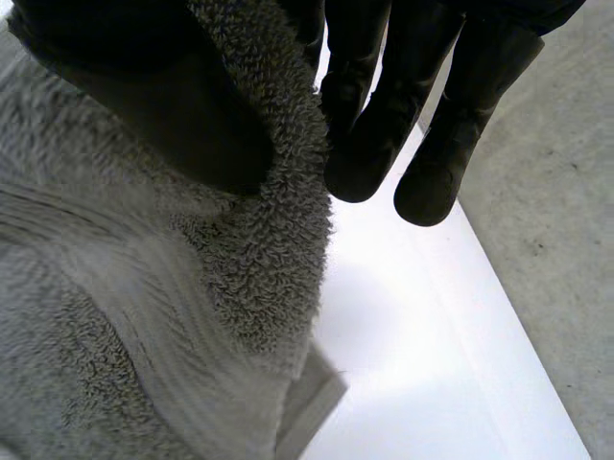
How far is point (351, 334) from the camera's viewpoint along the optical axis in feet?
1.299

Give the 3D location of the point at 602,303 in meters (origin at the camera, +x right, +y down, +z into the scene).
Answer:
(0.389, 0.100, 0.486)

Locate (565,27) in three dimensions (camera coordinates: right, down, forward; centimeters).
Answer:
(36.3, -27.7, 51.9)

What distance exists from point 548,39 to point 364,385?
1.771 ft

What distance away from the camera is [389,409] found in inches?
14.77

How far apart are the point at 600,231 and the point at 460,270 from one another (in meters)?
0.180

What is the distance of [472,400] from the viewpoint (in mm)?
437

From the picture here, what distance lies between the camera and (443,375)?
0.432m

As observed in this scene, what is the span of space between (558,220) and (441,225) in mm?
156

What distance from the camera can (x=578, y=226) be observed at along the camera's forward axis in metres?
0.507

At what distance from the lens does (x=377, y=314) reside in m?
0.425

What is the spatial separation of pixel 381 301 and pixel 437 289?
10.7 cm

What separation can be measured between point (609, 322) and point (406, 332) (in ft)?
0.916

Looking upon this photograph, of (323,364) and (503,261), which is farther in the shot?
(503,261)

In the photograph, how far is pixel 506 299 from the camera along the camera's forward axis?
57.5 centimetres

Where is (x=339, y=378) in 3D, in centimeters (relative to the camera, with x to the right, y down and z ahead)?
(3.4, 14.7, 36.5)

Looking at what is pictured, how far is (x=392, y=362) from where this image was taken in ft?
1.323

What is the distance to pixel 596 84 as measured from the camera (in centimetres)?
49.1

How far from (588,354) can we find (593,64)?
0.384 meters

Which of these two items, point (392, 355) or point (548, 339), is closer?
point (392, 355)

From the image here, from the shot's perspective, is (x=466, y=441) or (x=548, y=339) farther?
(x=548, y=339)
